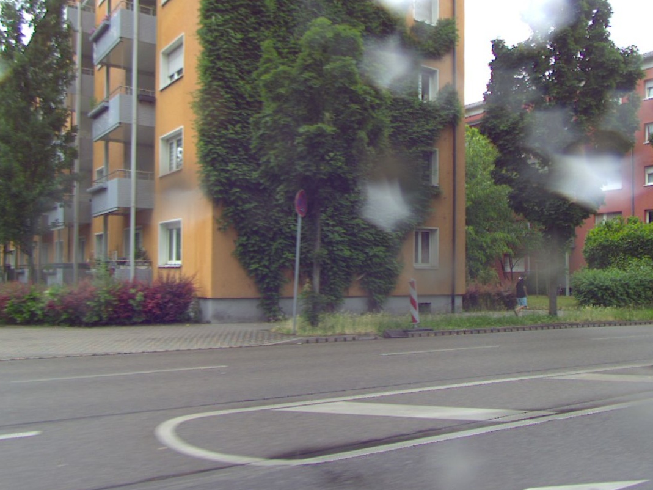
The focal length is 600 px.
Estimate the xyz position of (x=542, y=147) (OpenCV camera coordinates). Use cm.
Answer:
(645, -280, 1845)

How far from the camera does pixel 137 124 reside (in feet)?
75.9

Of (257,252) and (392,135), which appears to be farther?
(392,135)

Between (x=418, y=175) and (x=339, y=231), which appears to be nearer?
(x=339, y=231)

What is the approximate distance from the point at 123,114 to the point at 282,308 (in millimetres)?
8269

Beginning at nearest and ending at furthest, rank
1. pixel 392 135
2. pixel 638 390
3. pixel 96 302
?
pixel 638 390 < pixel 96 302 < pixel 392 135

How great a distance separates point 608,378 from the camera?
26.8 ft

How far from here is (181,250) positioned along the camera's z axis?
1805 centimetres

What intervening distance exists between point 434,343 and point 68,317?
9408 millimetres

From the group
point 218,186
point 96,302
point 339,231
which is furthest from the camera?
point 339,231

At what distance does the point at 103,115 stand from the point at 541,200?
584 inches

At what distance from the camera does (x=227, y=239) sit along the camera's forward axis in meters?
16.9

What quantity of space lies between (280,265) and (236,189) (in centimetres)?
258

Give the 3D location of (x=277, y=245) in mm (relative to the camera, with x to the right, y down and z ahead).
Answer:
(-1449, 20, 17257)

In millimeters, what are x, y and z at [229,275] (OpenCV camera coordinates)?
(-2741, 814, 16847)

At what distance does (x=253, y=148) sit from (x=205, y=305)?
4.54 m

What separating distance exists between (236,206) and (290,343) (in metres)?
5.52

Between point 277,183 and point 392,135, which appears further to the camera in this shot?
point 392,135

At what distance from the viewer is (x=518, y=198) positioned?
65.3 feet

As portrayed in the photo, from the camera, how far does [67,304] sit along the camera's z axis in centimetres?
1521

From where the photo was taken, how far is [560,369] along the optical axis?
8808 mm

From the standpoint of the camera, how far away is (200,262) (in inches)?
666

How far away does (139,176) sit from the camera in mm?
23261
